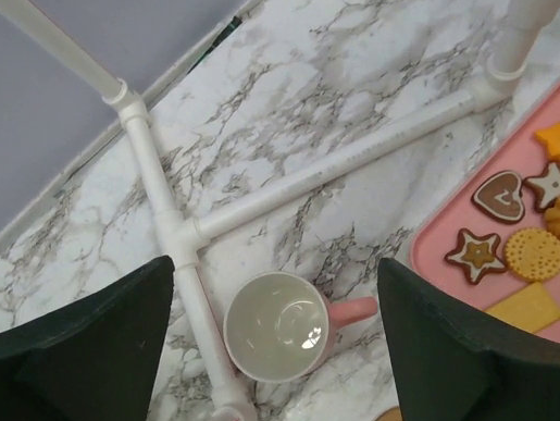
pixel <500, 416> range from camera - 61 mm
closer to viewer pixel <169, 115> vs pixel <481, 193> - Pixel <481, 193>
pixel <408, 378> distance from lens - 110 mm
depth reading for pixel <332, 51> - 489 mm
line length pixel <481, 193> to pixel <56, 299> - 475 mm
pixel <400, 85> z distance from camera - 455 mm
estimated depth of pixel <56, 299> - 497 mm
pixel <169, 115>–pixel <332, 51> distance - 210 mm
